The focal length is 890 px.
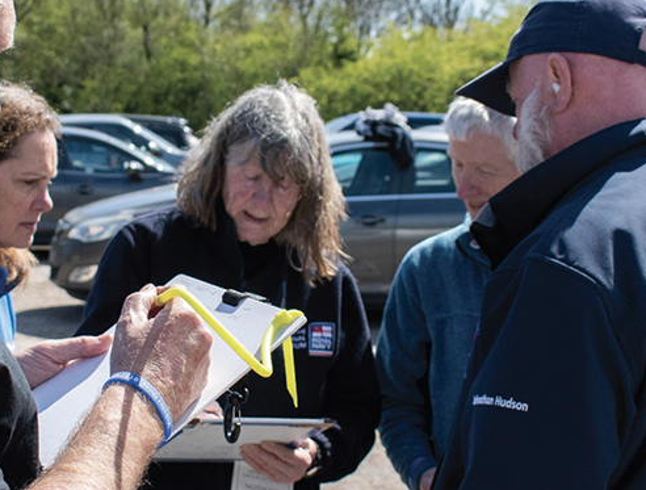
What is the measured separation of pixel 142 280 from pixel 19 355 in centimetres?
58

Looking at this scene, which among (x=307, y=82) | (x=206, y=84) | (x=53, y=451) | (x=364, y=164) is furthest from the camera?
(x=206, y=84)

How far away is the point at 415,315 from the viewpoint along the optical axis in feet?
8.97

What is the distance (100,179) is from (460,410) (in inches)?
406

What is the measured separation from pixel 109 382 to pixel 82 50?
3344cm

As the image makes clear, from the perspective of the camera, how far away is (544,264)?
144 centimetres

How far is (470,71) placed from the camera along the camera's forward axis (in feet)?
63.7

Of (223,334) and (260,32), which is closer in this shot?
(223,334)

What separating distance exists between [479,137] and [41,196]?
4.59ft

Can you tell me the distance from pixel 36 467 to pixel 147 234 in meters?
1.38

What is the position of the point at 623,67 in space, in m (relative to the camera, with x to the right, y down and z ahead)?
(0.58, -0.34, 1.75)

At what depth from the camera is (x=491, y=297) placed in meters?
1.58

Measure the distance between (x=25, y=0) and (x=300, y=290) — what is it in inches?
1207

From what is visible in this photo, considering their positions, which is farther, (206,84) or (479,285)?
(206,84)

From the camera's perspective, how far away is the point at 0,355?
116 centimetres

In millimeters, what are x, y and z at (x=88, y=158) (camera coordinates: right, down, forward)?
(-3134, -1159, 11723)

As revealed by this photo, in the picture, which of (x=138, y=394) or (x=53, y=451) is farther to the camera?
(x=53, y=451)

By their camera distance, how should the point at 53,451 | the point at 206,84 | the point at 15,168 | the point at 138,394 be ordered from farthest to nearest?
the point at 206,84, the point at 15,168, the point at 53,451, the point at 138,394

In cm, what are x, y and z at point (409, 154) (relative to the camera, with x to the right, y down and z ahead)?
(75, -80, 790)

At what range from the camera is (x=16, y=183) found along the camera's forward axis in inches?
99.4

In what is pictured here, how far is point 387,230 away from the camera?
7.94 m

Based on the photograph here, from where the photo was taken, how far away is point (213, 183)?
2.68m

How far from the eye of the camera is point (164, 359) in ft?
4.39
